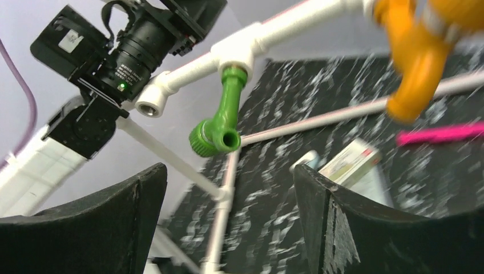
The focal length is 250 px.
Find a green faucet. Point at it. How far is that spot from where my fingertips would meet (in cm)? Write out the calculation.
Where the fingertips would meet: at (229, 168), depth ≈ 14.9 cm
Green faucet: at (214, 138), depth ≈ 22.2 cm
Ahead = object depth - fingertip depth = 22.2 - 14.9 = 7.3 cm
Right of the fingertips ≈ -1.7 cm
Down from the fingertips ≈ -1.9 cm
Total distance = √(ahead² + right² + down²) = √(7.3² + (-1.7)² + (-1.9)²) = 7.7 cm
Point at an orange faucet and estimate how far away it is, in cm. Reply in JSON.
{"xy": [420, 48], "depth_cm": 14.2}
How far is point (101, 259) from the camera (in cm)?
7.9
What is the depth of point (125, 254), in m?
0.10
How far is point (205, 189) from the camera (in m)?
0.59
